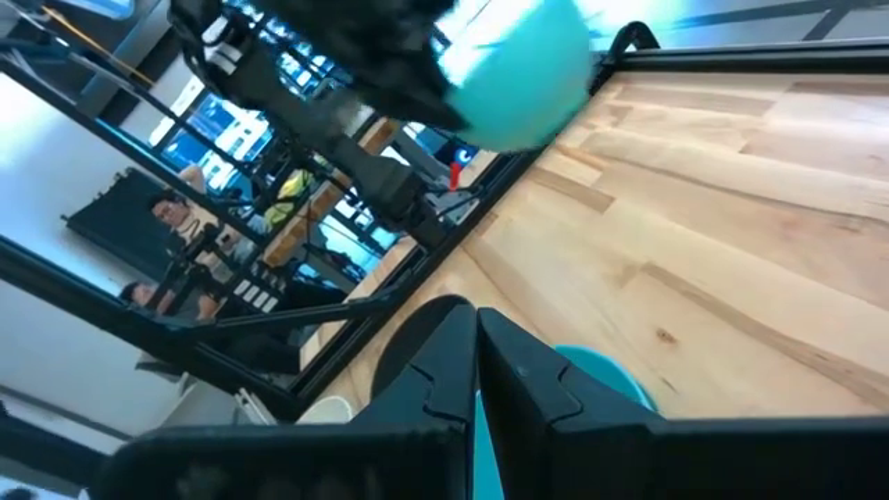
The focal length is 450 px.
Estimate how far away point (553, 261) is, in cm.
52.0
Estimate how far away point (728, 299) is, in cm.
34.5
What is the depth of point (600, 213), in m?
0.511
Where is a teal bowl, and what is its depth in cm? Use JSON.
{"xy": [520, 96], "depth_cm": 34.6}
